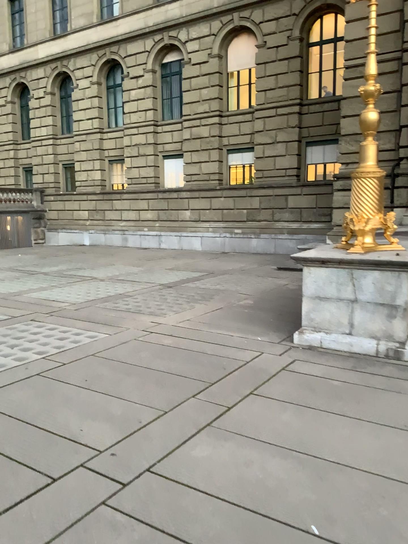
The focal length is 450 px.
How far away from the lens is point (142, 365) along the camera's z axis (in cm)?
486

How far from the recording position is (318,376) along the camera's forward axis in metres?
4.52

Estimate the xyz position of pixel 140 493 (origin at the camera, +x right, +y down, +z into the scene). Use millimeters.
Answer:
(-373, 1348, 2680)

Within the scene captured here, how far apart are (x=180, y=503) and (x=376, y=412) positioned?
1.94 metres

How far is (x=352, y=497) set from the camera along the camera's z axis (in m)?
2.63

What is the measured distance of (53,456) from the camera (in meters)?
3.07

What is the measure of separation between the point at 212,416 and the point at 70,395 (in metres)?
1.35

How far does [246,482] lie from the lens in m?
2.78

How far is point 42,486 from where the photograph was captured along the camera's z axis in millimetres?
2732

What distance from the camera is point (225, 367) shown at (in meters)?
4.78

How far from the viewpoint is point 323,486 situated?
274 centimetres

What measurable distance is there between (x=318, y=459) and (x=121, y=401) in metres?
1.76

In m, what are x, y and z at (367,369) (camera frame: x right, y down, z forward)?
(1.70, 1.08, 4.68)

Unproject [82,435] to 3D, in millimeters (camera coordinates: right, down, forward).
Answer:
(-898, 1266, 3369)

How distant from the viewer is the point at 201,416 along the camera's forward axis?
145 inches
